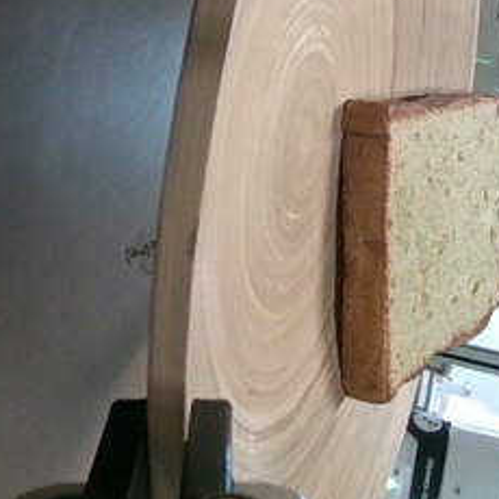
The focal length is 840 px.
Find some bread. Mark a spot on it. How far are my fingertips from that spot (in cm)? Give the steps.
Where the fingertips would meet: pixel (170, 448), depth ≈ 16.4 cm
Bread: pixel (430, 163), depth ≈ 27.6 cm
Ahead = object depth − fingertip depth = 27.6 − 16.4 = 11.2 cm
Right of the fingertips ≈ 7.8 cm
Down from the fingertips ≈ -5.1 cm
Distance = √(ahead² + right² + down²) = √(11.2² + 7.8² + (-5.1)²) = 14.6 cm
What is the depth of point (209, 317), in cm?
19.7
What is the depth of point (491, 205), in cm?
31.9
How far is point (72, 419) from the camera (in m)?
0.331
